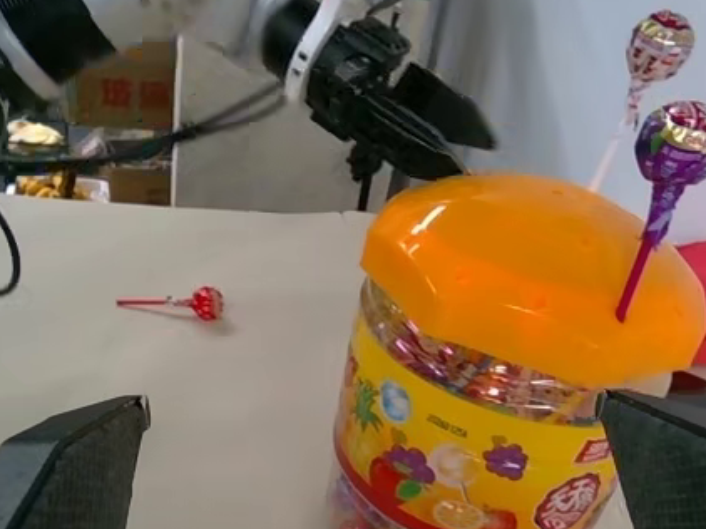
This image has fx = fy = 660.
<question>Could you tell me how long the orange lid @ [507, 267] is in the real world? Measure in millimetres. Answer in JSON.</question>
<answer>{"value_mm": 137}</answer>
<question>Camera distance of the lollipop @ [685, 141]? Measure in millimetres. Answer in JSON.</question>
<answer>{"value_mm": 197}</answer>
